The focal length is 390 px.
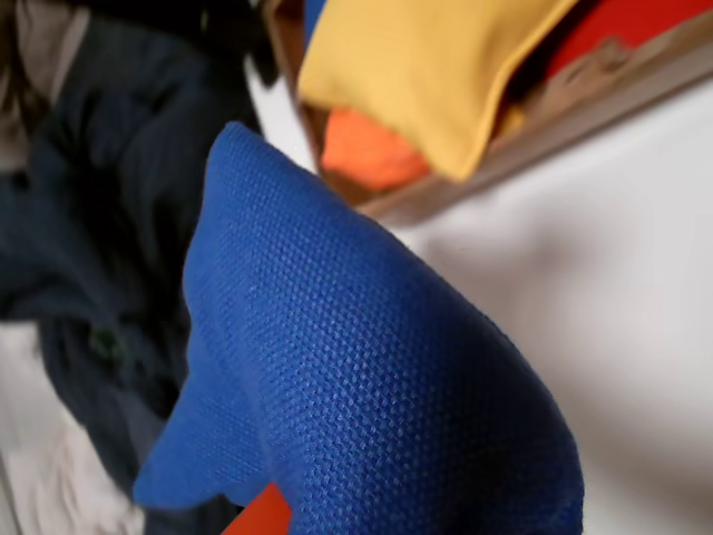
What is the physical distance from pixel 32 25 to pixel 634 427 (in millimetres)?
782

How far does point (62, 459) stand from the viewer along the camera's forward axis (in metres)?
0.64

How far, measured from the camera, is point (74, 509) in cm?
62.3

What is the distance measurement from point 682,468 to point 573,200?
0.15 m

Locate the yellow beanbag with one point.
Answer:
(435,67)

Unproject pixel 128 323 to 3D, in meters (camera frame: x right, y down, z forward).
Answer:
(-0.256, 0.058, 0.440)

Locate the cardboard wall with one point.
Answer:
[579, 117]

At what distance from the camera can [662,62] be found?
114 mm

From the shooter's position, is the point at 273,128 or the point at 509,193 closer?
the point at 509,193

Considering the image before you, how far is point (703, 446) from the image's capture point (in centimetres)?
18.7

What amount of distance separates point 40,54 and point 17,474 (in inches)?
26.49

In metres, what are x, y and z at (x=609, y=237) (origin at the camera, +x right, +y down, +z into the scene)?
(0.128, -0.018, 0.195)

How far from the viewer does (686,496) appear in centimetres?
19.7

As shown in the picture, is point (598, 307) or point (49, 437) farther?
point (49, 437)

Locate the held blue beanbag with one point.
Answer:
[368, 401]

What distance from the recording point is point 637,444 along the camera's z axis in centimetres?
20.9

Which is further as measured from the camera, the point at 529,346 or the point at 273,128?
the point at 273,128

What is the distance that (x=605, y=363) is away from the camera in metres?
0.21

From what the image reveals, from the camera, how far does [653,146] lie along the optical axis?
17.7cm

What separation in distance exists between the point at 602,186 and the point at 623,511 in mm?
183
